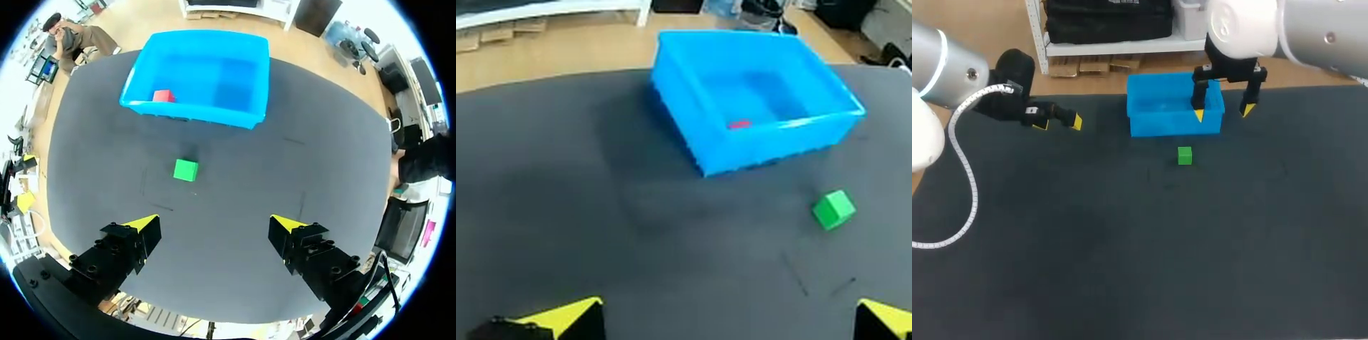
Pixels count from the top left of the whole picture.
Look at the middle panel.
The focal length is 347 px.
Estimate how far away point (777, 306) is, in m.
0.295
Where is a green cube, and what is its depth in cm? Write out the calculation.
Pixel: (833, 211)
Edge pixels: (815, 220), (849, 200)
Size in pixels = √((849 − 815)² + (220 − 200)²) = 39 px
Physical size ≈ 4.4 cm
Distance = focal length × physical size / size in pixels = 347 × 4.4 / 39 = 39.1 cm
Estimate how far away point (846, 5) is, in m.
2.547
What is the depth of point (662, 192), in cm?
32.7
